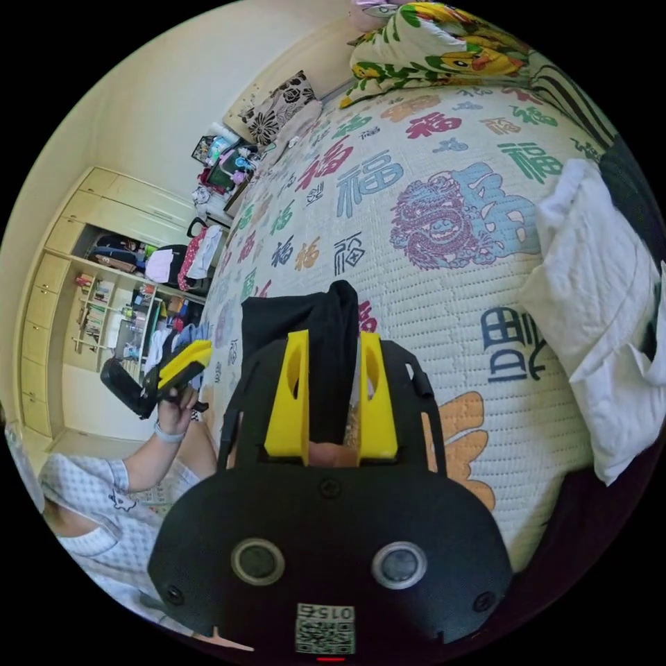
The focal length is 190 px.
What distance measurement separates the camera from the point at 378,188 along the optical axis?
264 mm

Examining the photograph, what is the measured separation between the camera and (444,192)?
18.9 centimetres

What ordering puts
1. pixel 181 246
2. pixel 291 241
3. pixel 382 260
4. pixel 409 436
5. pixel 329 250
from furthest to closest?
1. pixel 181 246
2. pixel 291 241
3. pixel 329 250
4. pixel 382 260
5. pixel 409 436

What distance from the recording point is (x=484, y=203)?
0.154 m

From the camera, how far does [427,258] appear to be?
0.192 m

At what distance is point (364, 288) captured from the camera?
24.0cm

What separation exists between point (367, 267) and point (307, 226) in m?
0.211

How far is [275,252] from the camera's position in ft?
1.432

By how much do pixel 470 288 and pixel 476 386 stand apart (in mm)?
93

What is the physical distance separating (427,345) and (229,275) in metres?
0.767

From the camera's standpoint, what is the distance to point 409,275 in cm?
20.3

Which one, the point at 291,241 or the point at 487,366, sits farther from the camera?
the point at 291,241

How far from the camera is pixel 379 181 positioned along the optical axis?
265mm

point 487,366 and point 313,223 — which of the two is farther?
point 313,223

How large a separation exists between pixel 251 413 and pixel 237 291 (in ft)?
1.950

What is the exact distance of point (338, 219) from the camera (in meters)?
0.307

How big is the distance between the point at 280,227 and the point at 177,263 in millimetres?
1751

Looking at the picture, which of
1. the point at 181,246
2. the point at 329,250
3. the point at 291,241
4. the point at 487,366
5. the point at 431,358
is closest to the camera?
the point at 487,366

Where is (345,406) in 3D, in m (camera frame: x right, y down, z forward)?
(0.013, 0.078, 0.216)

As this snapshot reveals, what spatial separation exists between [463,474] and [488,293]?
0.548 feet

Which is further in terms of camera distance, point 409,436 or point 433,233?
point 433,233

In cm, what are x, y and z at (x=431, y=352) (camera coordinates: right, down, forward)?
(9.3, 1.3, 17.2)

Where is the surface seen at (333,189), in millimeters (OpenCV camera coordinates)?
(-3, -317, 347)
